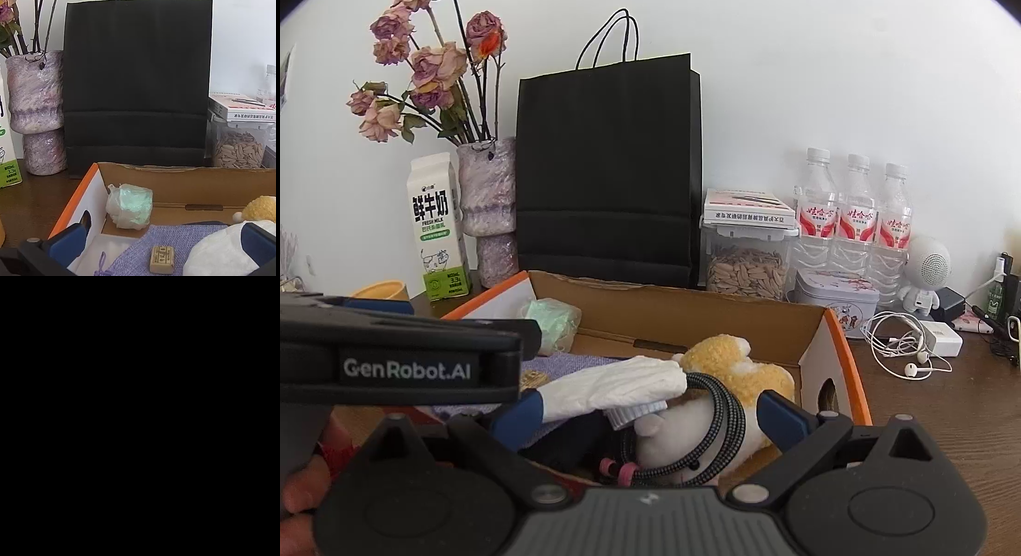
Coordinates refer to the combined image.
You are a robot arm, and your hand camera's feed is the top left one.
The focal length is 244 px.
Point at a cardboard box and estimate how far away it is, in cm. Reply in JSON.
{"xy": [198, 180], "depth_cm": 35.1}
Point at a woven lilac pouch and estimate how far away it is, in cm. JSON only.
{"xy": [139, 257], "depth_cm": 21.9}
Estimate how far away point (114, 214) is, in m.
0.295
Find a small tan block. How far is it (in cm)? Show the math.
Location: (162, 259)
Endpoints: (149, 259), (174, 260)
Apparent size = √((174 − 149)² + (260 − 259)²) = 25 px
Physical size ≈ 2.3 cm
Depth = focal length × physical size ÷ apparent size = 244 × 2.3 ÷ 25 = 22.4 cm
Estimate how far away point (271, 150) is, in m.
0.455
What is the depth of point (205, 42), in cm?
35.7
